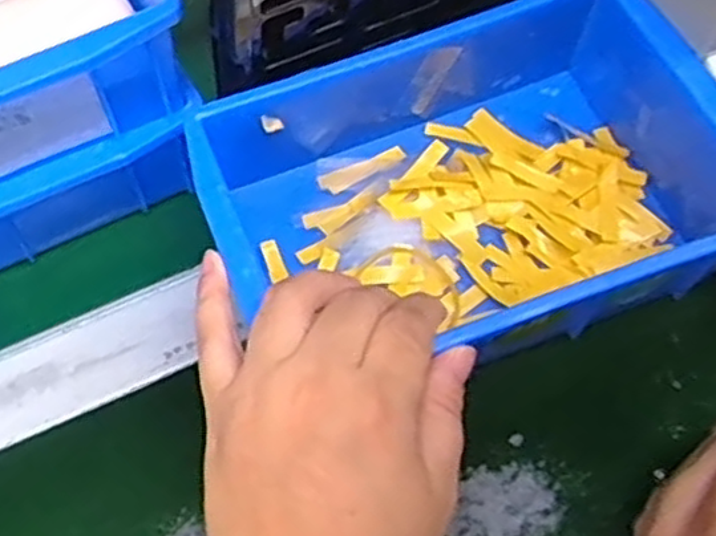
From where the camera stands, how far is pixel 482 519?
328 mm

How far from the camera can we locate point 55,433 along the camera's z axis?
0.336 m

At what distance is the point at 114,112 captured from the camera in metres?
0.319

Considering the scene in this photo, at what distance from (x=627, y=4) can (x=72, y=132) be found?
23.0cm

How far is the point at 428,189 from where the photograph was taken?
1.225ft

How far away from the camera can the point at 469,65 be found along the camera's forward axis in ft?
1.291

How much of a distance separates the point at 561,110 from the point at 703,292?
4.07 inches

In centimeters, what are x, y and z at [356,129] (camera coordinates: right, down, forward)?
(-0.1, -6.4, 38.8)

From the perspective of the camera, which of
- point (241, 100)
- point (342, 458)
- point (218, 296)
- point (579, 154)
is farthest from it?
point (579, 154)

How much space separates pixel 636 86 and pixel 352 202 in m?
0.129

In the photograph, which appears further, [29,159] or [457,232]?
[457,232]

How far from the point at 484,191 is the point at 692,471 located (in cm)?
14.1

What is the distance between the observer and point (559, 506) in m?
0.331

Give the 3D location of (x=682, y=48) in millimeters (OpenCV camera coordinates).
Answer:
(126, -86, 342)

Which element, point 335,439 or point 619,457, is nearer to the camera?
point 335,439

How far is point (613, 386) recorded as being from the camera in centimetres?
35.4

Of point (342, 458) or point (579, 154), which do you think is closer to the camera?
point (342, 458)

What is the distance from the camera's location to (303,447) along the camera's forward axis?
25.3 centimetres

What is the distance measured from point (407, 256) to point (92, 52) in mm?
157

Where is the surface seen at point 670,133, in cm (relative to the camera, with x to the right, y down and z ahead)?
(12.8, -5.6, 36.3)

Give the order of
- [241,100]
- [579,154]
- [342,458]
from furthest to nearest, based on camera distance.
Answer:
1. [579,154]
2. [241,100]
3. [342,458]

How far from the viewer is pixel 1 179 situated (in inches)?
12.58

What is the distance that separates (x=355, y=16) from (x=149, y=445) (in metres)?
0.193
